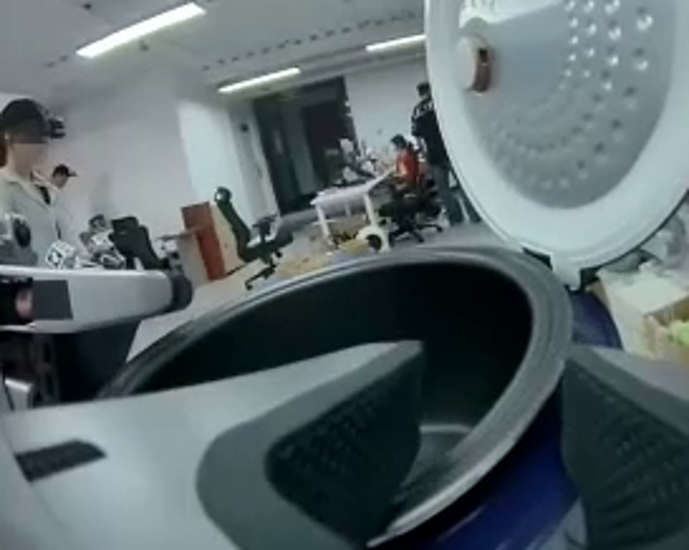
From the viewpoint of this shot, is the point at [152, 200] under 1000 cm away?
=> yes
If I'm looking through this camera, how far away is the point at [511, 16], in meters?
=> 0.170 m
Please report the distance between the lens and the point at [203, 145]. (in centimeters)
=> 493.9 cm
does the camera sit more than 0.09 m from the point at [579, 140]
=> yes
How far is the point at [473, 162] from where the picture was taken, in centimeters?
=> 26.4 cm
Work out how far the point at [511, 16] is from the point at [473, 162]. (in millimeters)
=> 115 mm
